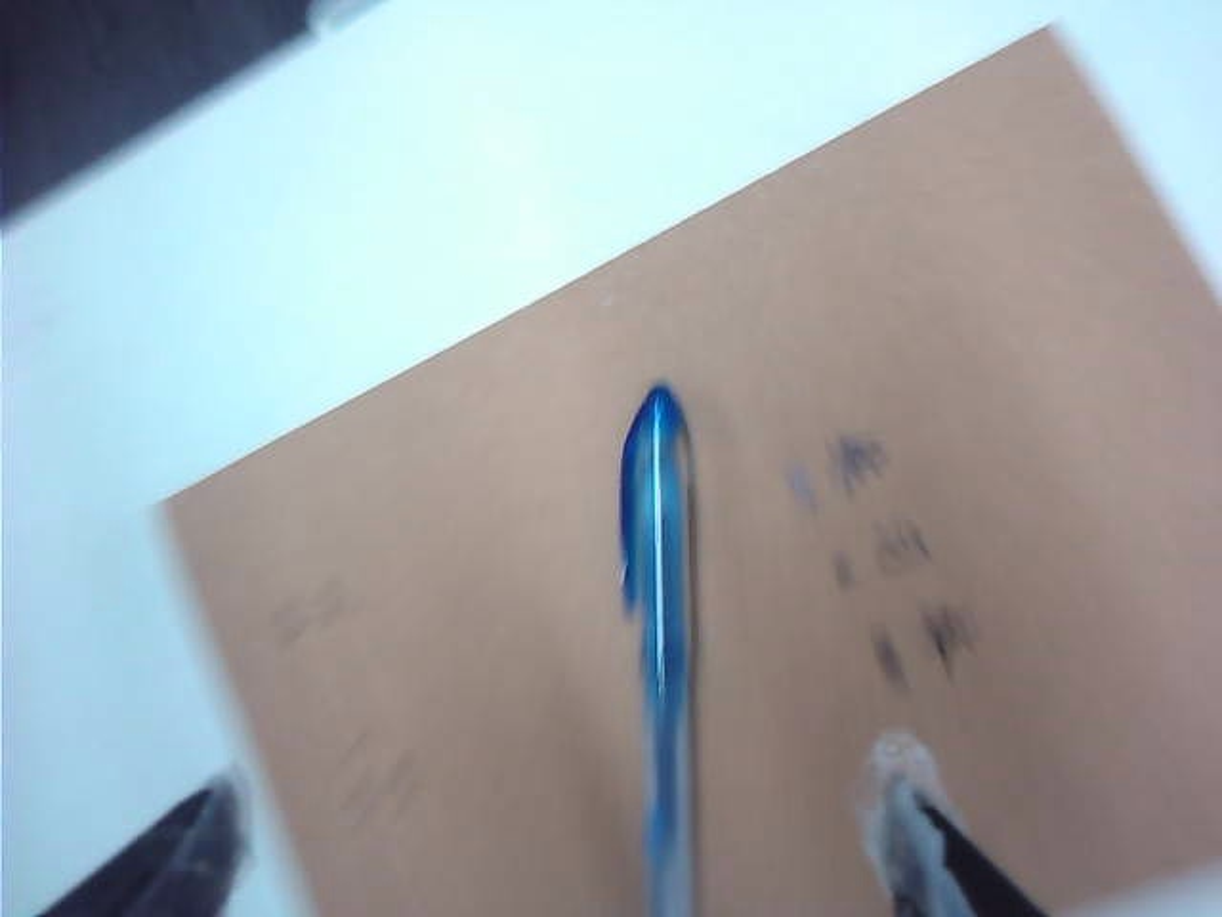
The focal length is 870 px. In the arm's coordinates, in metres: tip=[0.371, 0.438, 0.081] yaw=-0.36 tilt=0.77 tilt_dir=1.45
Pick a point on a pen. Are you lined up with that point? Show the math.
Pen: at (657, 629)
Going straight down, the gripper lands at: (689, 710)
Error right in the picture ≈ -0.007 m
Error up in the picture ≈ 0.018 m
Picture right, in the arm's axes = (cos(yaw), sin(yaw)) = (cos(-0.36), sin(-0.36)) = (0.936, -0.352)
Picture up, in the arm's axes = (-sin(yaw), cos(yaw)) = (0.352, 0.936)
Move = error right × picture right + error up × picture up = -0.007 × (0.936, -0.352) + 0.018 × (0.352, 0.936) = (0.000, 0.019) m
New position = tip + move = (0.371, 0.438) + (0.000, 0.019) = (0.371, 0.457) m
Distance to move = √(0.000² + 0.019²) = 0.019 m
Lined up (within 0.02 m)? 0.019 < 0.02, so yes
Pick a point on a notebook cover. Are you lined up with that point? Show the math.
Notebook cover: at (440, 574)
Going straight down, the gripper lands at: (689, 710)
Error right in the picture ≈ -0.066 m
Error up in the picture ≈ 0.031 m
Picture right, in the arm's axes = (cos(yaw), sin(yaw)) = (cos(-0.36), sin(-0.36)) = (0.936, -0.352)
Picture up, in the arm's axes = (-sin(yaw), cos(yaw)) = (0.352, 0.936)
Move = error right × picture right + error up × picture up = -0.066 × (0.936, -0.352) + 0.031 × (0.352, 0.936) = (-0.051, 0.052) m
New position = tip + move = (0.371, 0.438) + (-0.051, 0.052) = (0.320, 0.490) m
Distance to move = √((-0.051)² + 0.052²) = 0.073 m
Lined up (within 0.02 m)? 0.073 ≥ 0.02, so no
